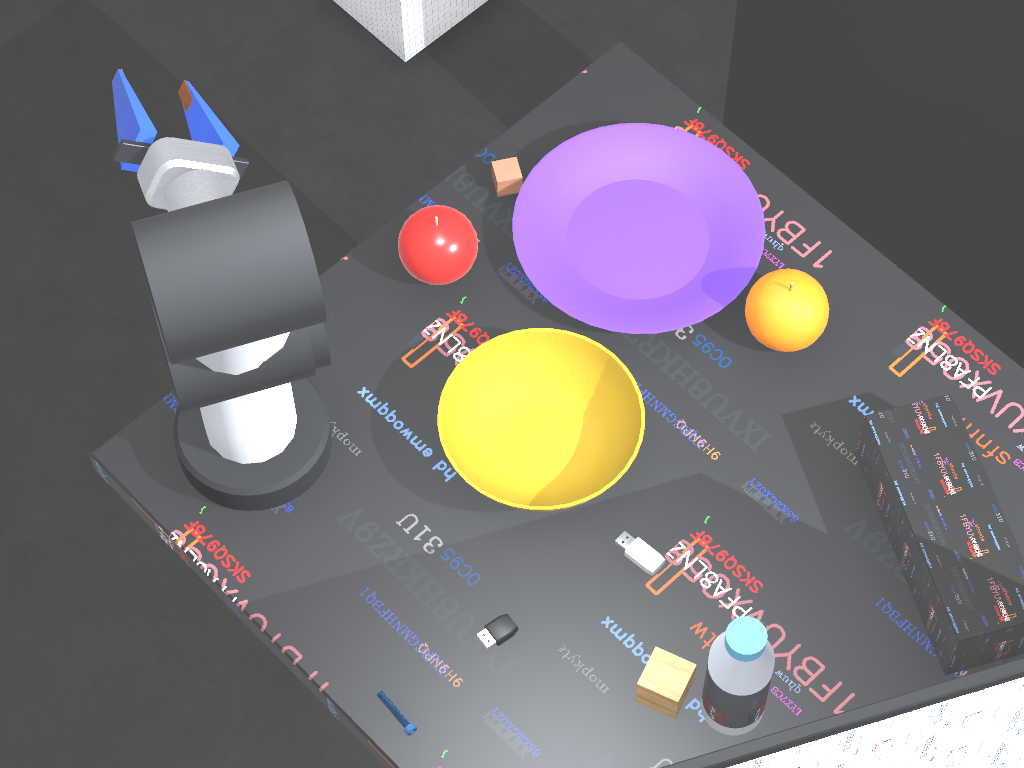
deeper of pixel (54, 225) and the bowl at (541, 419) - pixel (54, 225)
d(pixel (503, 488), the bowl at (541, 419)) - 0.07 m
the bottle at (738, 677) camera depth - 1.69 m
the bottle at (738, 677) → the plug at (498, 631) length - 0.21 m
